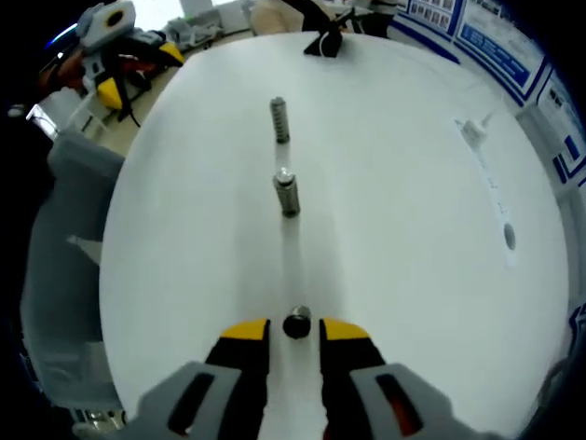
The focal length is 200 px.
> Measure the straight-line distance from the coiled spring at [279, 121] to the spot at pixel [278, 81].
A: 6.3 in B: 4.2 in C: 9.5 in
A
> Judging from the image, how far is the spot at pixel [177, 124] from the spot at pixel [264, 71]?
A: 3.2 in B: 11.0 in C: 7.3 in D: 4.8 in
C
> What is the distance between the camera and the spot at pixel [264, 71]?
A: 5.6 in B: 1.4 in C: 2.8 in D: 11.3 in
D
> If you stretched a string from the spot at pixel [444, 345] straight to the spot at pixel [205, 154], how long would it be?
A: 4.1 in B: 2.3 in C: 7.5 in D: 13.6 in
D
> What's the straight distance from the spot at pixel [363, 69] over to the spot at pixel [279, 291]?
A: 10.9 in B: 34.0 in C: 23.3 in D: 15.9 in
D
> Going by depth from the camera, is the spot at pixel [278, 81] the nearer one relative to the coiled spring at [279, 121]?
A: Yes B: No
B
